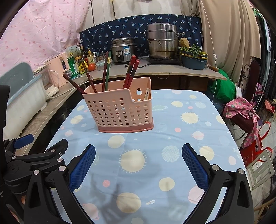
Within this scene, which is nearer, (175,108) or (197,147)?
(197,147)

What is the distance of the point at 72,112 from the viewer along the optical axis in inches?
18.43

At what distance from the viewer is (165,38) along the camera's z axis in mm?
663

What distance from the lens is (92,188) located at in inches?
7.83

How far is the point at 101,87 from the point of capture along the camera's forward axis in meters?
0.305

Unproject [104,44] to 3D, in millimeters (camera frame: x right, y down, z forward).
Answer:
(-416, -862, 1032)

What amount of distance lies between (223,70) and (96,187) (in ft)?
4.804

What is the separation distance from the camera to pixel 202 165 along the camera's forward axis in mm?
69

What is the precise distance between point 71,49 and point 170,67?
1.092 m

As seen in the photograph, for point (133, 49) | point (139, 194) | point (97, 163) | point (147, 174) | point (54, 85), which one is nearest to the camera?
point (139, 194)

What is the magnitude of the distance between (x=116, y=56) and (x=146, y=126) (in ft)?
2.715

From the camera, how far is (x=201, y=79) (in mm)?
748

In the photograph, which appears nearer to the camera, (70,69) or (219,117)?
(219,117)

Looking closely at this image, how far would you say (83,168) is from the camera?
8.0 cm

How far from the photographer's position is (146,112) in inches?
11.37

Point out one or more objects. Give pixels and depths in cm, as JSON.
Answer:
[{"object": "pale utensil", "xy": [147, 94], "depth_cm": 30.5}]

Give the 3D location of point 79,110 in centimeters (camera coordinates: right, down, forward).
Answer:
(-29.1, -2.6, 47.1)

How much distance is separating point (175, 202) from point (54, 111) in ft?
1.852
